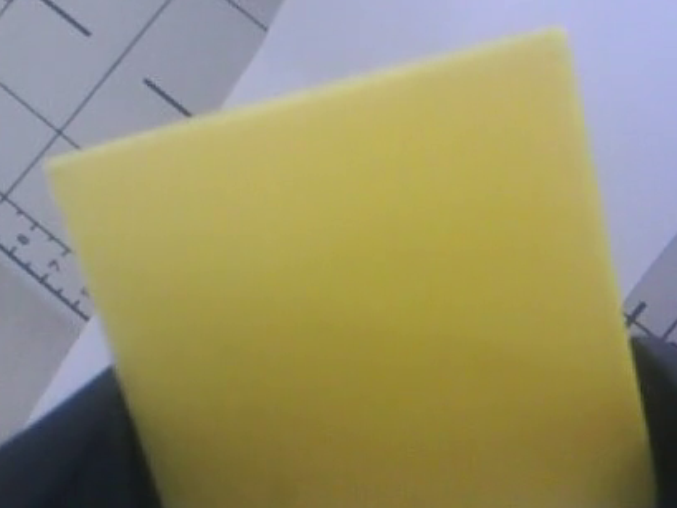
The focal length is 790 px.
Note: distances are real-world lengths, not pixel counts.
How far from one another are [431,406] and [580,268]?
1.02 inches

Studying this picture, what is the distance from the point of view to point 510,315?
100 mm

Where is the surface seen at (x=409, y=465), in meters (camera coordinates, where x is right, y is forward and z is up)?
(0.009, 0.103, -0.027)

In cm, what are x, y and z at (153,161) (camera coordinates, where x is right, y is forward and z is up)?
(-2.3, 10.1, 1.2)

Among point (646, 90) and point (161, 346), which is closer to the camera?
point (161, 346)

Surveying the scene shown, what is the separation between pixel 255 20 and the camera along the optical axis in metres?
0.196

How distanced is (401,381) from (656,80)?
4.78 inches

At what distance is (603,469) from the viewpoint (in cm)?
9.6

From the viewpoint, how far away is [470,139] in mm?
99

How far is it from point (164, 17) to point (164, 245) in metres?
0.114

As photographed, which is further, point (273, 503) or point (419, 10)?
point (419, 10)

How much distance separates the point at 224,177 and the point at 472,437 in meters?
0.046

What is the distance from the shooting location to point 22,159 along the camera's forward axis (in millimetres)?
199

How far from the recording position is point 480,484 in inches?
4.07

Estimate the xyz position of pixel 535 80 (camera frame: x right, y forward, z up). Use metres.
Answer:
(0.025, 0.099, 0.022)

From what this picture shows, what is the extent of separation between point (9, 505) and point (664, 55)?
0.549ft

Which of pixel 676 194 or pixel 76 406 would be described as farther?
pixel 676 194

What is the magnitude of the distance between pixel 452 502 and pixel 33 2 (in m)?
0.163

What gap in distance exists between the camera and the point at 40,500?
8.0 cm

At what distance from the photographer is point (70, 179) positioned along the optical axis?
10.2cm

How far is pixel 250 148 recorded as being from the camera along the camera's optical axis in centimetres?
10.0
